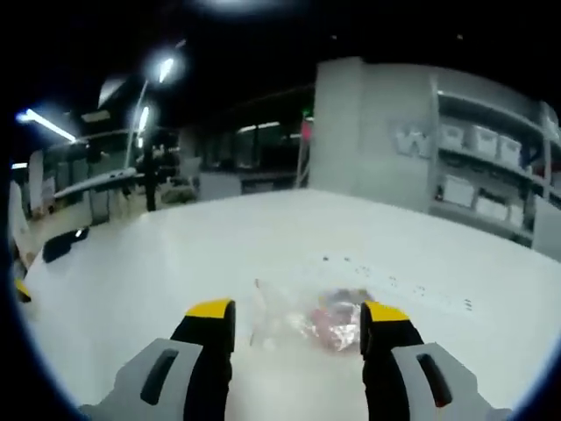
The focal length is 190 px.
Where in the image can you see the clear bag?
(302, 317)

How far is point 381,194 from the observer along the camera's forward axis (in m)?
2.881

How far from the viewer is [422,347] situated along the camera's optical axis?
0.156 feet

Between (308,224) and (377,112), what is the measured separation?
3100 millimetres

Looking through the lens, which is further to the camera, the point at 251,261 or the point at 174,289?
the point at 251,261

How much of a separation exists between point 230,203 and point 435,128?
2.475 meters

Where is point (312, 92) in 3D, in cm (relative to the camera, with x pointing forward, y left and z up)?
(298.1, -40.8, 242.4)

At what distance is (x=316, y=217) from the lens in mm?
533

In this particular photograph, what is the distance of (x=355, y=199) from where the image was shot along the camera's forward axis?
0.870 m

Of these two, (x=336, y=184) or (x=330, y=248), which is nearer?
(x=330, y=248)

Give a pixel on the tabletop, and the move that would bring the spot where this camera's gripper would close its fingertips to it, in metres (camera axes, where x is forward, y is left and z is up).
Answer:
(175,263), offset (0.111, 0.191, -0.017)

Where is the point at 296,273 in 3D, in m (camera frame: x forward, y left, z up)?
(0.254, -0.007, -0.080)

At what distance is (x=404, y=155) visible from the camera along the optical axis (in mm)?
2542

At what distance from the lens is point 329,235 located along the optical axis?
40.1 centimetres

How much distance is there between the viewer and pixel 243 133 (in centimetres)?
382.6

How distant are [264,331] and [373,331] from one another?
0.117 metres

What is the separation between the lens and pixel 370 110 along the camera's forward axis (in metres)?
2.581

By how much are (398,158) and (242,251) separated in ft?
10.328

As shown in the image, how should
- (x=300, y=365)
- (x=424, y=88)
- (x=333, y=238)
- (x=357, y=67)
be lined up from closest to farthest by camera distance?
(x=300, y=365) < (x=333, y=238) < (x=424, y=88) < (x=357, y=67)
